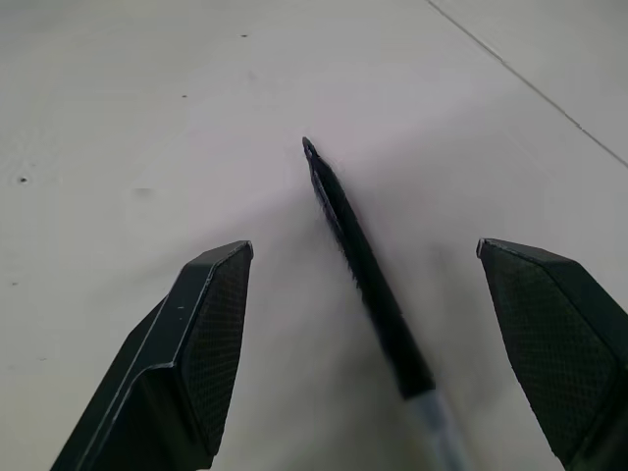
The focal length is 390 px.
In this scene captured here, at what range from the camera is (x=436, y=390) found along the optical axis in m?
0.12

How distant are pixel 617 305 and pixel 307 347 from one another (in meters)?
0.08

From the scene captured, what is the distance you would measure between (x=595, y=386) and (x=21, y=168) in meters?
0.20

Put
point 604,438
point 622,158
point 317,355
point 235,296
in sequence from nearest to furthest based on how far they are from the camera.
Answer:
1. point 604,438
2. point 235,296
3. point 317,355
4. point 622,158

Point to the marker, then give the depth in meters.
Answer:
[363,265], 0.140 meters

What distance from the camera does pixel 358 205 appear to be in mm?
156

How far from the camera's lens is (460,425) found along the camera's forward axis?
115 mm

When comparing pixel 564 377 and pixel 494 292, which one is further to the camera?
pixel 494 292

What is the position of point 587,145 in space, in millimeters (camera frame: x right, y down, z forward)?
(130, -42, 179)

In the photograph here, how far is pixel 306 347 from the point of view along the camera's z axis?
12.6cm

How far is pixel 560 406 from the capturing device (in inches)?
2.72

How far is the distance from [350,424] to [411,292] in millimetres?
48

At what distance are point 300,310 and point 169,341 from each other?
7.4 cm

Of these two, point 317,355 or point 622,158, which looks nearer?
point 317,355

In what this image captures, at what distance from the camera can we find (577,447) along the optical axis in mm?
65

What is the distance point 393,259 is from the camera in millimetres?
144

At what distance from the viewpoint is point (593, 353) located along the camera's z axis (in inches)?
2.41

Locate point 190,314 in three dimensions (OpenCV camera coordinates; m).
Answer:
(-0.020, 0.013, 0.065)
